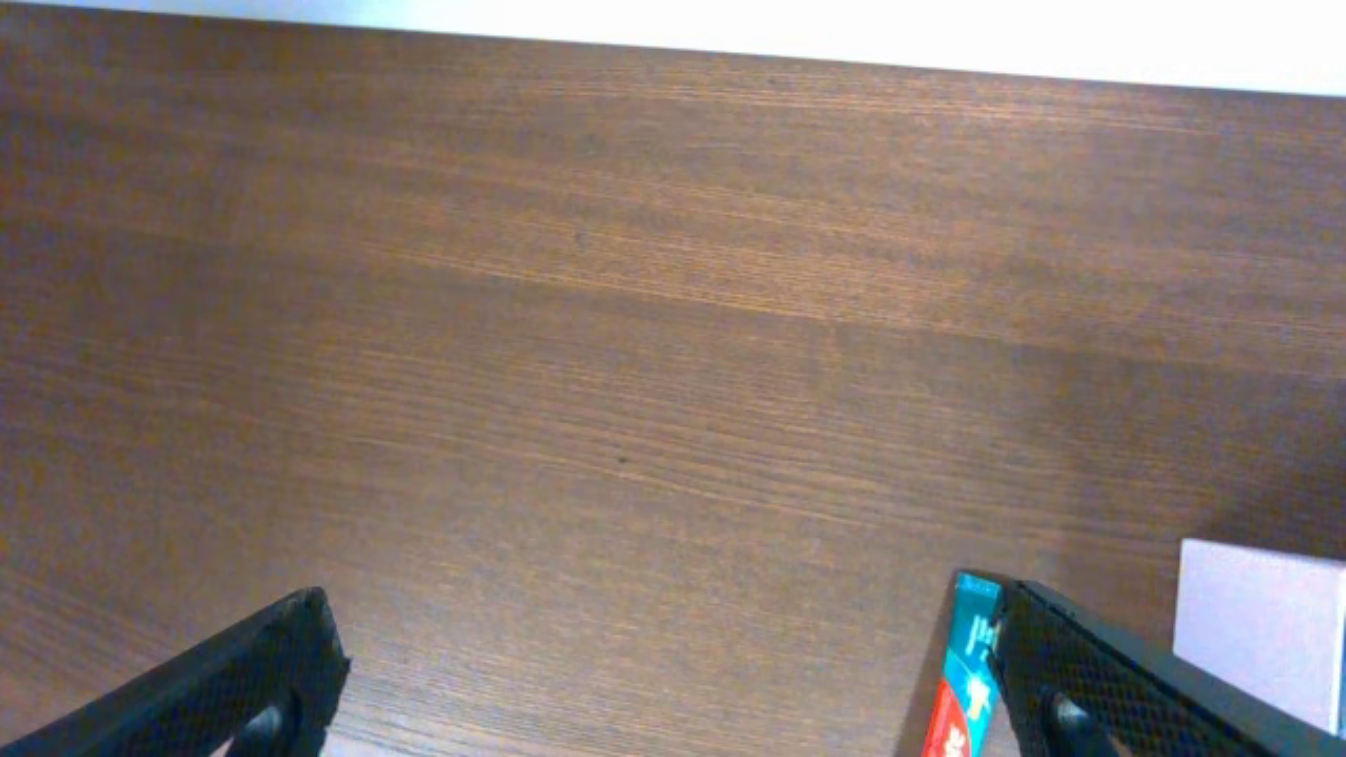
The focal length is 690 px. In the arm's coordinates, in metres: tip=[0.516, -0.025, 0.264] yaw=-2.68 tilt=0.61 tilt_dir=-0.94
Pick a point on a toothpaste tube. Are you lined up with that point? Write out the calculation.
Toothpaste tube: pixel (964, 701)
Spot straight below the gripper: (733, 517)
Error right in the picture ≈ 0.110 m
Error up in the picture ≈ -0.084 m
Picture right, in the arm's axes = (cos(yaw), sin(yaw)) = (cos(-2.68), sin(-2.68)) = (-0.895, -0.445)
Picture up, in the arm's axes = (-sin(yaw), cos(yaw)) = (0.445, -0.895)
Move = error right × picture right + error up × picture up = 0.110 × (-0.895, -0.445) + (-0.084) × (0.445, -0.895) = (-0.136, 0.026) m
Goal = tip + move = (0.516, -0.025) + (-0.136, 0.026) = (0.380, 0.001) m
Length of the move = √((-0.136)² + 0.026²) = 0.138 m
Lined up (within 0.02 m)? 0.138 ≥ 0.02, so no
